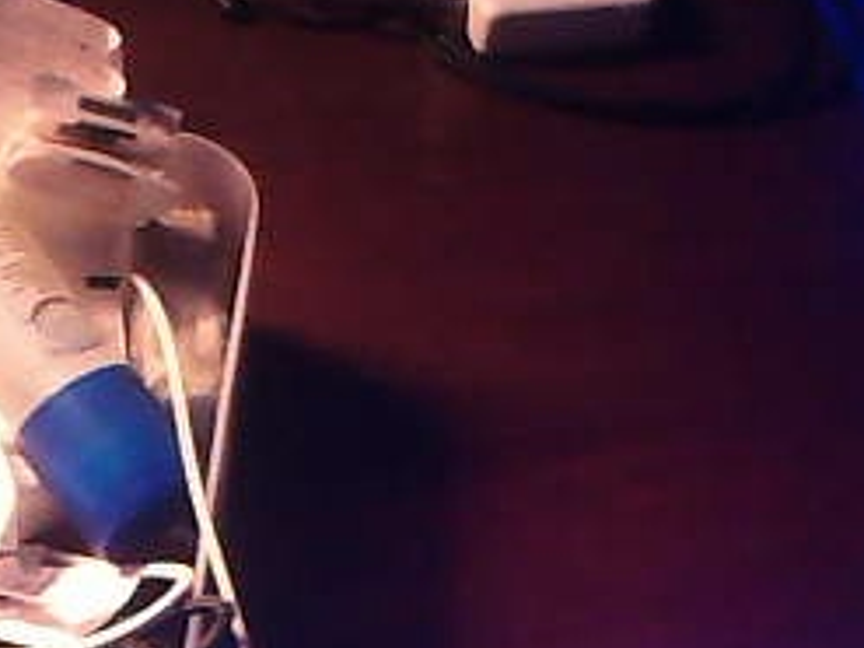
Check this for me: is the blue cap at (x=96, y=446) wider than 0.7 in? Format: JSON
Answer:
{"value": true}
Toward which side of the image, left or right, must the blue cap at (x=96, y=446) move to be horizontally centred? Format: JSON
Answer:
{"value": "right"}
